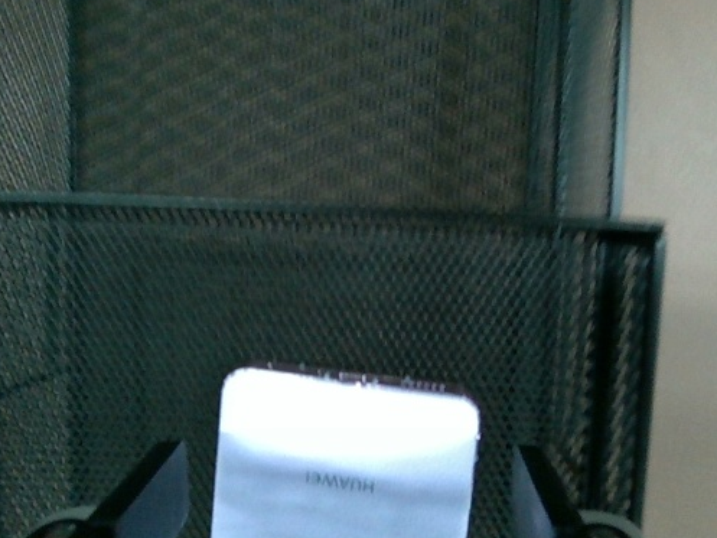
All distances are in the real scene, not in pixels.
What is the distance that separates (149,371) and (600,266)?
0.778 feet

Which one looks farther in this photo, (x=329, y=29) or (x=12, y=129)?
(x=329, y=29)

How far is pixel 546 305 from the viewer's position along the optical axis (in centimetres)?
28.8

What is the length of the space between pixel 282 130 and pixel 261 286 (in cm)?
8.2

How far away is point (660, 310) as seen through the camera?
148 mm

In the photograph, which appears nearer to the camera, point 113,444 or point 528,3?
point 528,3

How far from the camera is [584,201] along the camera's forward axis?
20.0 cm

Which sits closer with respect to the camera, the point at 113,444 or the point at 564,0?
the point at 564,0

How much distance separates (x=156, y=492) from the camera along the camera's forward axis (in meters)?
0.134

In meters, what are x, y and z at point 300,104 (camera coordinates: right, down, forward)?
(-0.029, -0.085, 0.288)

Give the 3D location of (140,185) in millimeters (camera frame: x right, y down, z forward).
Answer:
(-113, -44, 297)

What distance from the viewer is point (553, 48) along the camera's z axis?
0.873ft

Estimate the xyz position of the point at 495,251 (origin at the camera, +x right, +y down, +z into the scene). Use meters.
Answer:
(0.072, -0.009, 0.288)

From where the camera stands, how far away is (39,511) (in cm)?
28.8

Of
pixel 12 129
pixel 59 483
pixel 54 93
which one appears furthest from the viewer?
pixel 59 483

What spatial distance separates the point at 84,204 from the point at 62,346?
0.570 feet

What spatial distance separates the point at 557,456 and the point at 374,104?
186mm

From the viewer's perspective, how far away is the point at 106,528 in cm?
11.6

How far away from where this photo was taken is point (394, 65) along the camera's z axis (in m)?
0.282

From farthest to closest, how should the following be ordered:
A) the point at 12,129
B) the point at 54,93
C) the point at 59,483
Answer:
the point at 59,483, the point at 54,93, the point at 12,129

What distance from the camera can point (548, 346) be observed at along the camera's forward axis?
0.943 feet

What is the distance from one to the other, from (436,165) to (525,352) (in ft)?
0.357

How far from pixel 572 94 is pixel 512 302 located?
0.115 metres
